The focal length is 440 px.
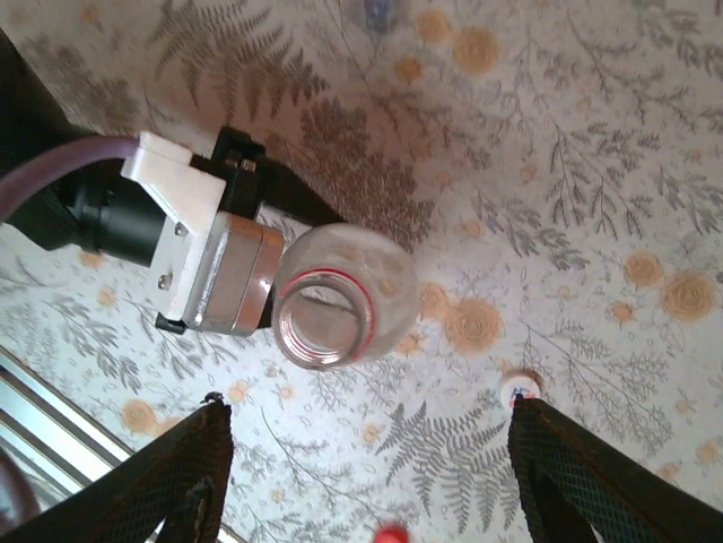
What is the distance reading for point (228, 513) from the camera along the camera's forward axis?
0.371 meters

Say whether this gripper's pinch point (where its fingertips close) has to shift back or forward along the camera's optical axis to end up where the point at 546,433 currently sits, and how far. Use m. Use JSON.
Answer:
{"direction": "back", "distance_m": 0.019}

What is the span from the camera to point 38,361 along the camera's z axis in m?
0.376

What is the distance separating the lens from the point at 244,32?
36.0 centimetres

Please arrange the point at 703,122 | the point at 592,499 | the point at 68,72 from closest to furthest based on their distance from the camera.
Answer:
the point at 592,499 < the point at 703,122 < the point at 68,72

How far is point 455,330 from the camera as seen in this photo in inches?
14.09

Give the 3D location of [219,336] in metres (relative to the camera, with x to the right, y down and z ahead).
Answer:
(-0.120, 0.051, 0.368)

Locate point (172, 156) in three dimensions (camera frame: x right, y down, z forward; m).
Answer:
(-0.060, -0.038, 0.139)

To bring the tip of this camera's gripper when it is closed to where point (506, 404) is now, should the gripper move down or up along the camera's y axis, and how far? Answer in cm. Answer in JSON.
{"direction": "down", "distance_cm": 6.9}

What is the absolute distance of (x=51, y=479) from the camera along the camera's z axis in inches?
14.72

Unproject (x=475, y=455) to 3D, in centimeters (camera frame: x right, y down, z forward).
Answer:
(9.2, 14.7, 36.0)

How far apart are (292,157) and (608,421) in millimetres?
335

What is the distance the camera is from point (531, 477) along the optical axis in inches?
3.34

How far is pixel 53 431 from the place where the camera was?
373mm

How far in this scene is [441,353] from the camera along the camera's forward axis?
359mm

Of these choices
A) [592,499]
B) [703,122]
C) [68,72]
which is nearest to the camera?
[592,499]

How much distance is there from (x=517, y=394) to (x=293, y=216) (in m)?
0.233

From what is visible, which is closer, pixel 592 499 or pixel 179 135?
pixel 592 499

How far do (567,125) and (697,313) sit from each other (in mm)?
183

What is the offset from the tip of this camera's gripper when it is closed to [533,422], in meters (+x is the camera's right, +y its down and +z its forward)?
(0.030, -0.004, -0.013)

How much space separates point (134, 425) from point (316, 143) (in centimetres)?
28.4

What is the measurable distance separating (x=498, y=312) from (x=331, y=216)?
0.191 meters

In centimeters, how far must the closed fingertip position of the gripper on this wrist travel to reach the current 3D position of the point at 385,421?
28.1

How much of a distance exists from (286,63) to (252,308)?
0.278 metres

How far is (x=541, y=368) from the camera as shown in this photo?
35.5cm

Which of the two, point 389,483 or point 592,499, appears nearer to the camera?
point 592,499

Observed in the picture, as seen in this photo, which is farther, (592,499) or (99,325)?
(99,325)
